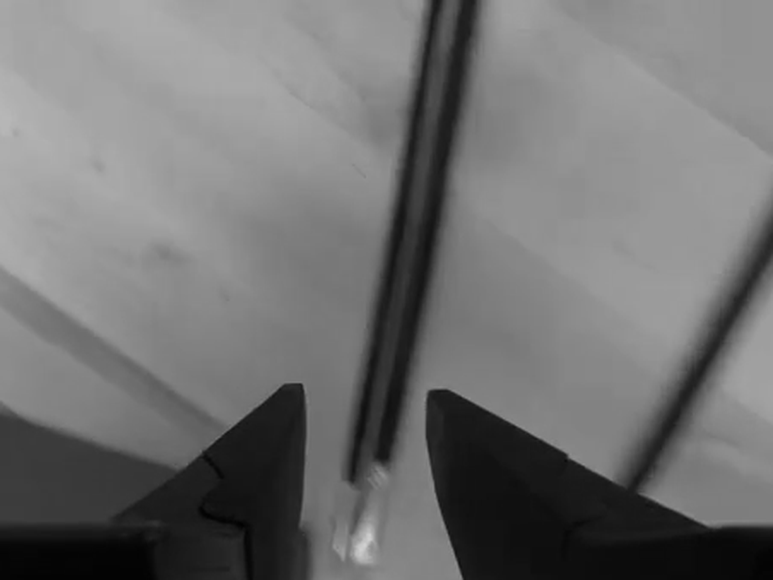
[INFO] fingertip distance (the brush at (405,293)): 3.8 cm
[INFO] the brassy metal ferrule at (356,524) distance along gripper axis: 3.3 cm
